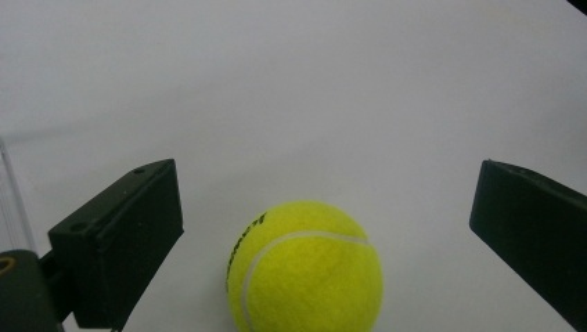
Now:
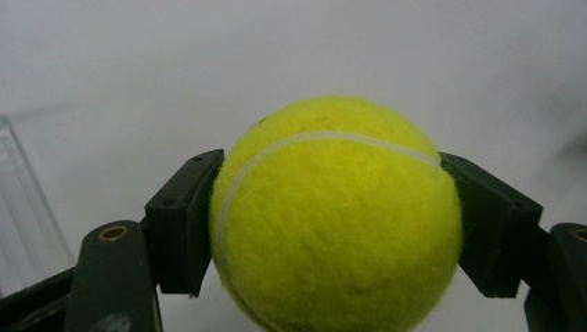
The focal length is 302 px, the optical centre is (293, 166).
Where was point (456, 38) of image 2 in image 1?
[494, 78]
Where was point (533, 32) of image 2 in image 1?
[573, 76]
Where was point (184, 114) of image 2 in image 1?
[206, 144]
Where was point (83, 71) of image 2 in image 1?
[96, 91]
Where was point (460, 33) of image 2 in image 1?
[498, 74]
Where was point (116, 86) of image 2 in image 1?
[132, 109]
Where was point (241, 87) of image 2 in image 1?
[270, 118]
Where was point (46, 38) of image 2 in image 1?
[60, 54]
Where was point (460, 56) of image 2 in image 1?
[501, 96]
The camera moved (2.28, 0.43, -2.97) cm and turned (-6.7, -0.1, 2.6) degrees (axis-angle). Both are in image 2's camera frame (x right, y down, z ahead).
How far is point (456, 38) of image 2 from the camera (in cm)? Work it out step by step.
In image 1: (494, 78)
Lens distortion: small
Corrected for the turn = (494, 78) rotated by (6.7, 0.1, -2.6) degrees = (499, 28)
Parallax in x = 499 - 456 = 43 px
Pixels from centre = 499 - 293 = 206 px
Depth = (focal length × move right - pixels from centre × move ahead) / parallax = (302 × 2.28 - 206 × (-2.97)) / 43 = (688.56 - (-611.82)) / 43 = 1300.38 / 43 = 30.2 cm
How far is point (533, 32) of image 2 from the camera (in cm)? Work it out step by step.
In image 1: (573, 76)
Lens distortion: small
Corrected for the turn = (573, 76) rotated by (6.7, 0.1, -2.6) degrees = (582, 22)
Parallax in x = 582 - 533 = 49 px
Pixels from centre = 582 - 293 = 289 px
Depth = (focal length × move right - pixels from centre × move ahead) / parallax = (302 × 2.28 - 289 × (-2.97)) / 49 = (688.56 - (-858.33)) / 49 = 1546.89 / 49 = 31.6 cm
